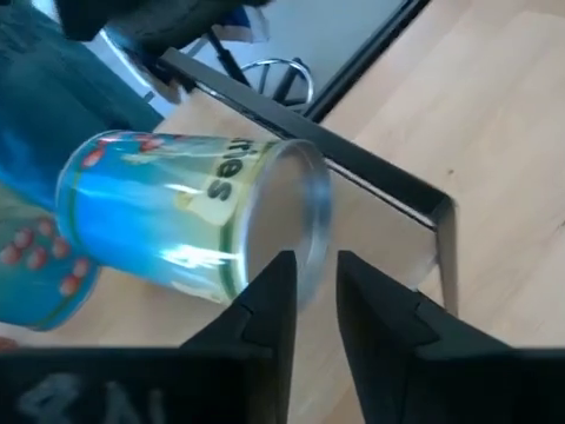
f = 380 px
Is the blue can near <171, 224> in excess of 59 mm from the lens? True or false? true
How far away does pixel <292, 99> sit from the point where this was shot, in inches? 56.8 in
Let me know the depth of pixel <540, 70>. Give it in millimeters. 334 mm
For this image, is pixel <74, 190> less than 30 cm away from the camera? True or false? true
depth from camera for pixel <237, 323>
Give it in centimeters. 6.6 cm
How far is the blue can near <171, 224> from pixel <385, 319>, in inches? 3.0 in
